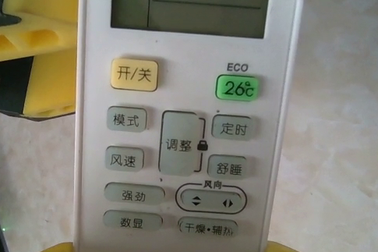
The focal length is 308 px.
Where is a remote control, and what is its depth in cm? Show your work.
Pixel: (182, 111)
Opposite edges: (76, 139), (280, 146)
Size in the image = sqrt((280 - 76)^2 + (146 - 139)^2) = 204 px
Real size ≈ 5.2 cm
Depth = focal length * real size / size in the image = 308 * 5.2 / 204 = 7.9 cm
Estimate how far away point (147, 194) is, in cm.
8.0
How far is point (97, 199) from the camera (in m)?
0.081
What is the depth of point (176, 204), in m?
0.080
